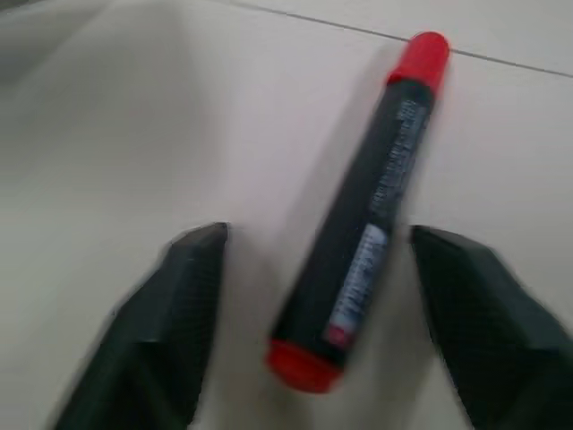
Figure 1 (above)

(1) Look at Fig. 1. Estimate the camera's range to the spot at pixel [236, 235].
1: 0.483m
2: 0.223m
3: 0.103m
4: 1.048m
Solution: 3
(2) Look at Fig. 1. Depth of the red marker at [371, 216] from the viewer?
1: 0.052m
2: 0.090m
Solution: 2
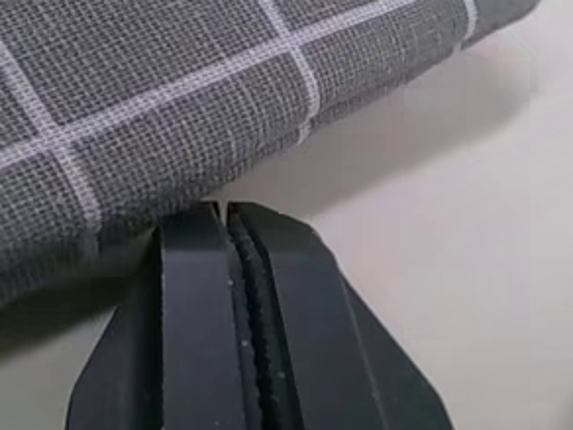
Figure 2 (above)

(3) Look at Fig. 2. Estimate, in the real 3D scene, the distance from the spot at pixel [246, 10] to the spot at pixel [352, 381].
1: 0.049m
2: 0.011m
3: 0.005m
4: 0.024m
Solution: 1
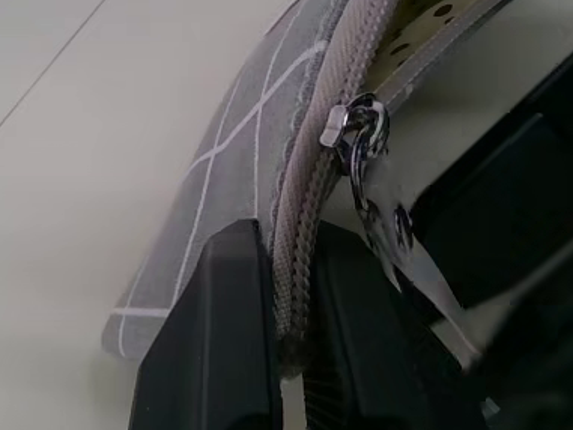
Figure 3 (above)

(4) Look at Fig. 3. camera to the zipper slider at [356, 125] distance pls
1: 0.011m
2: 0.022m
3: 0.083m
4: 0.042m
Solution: 3
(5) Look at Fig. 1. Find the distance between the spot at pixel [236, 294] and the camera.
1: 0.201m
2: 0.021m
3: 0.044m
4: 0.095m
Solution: 4
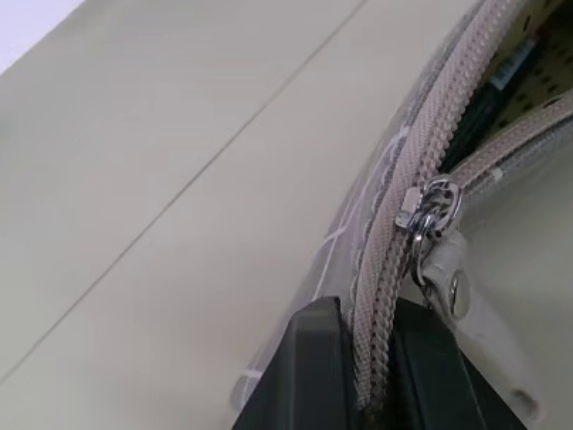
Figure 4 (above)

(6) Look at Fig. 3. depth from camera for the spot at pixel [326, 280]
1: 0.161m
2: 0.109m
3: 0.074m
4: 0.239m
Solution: 3
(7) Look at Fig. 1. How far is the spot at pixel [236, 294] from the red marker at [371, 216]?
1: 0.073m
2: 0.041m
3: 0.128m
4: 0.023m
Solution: 2
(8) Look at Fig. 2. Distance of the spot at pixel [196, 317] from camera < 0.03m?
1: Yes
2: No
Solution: 2
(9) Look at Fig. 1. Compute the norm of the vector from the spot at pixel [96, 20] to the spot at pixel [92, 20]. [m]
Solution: 0.002m
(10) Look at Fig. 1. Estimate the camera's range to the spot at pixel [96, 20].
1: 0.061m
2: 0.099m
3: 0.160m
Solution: 3
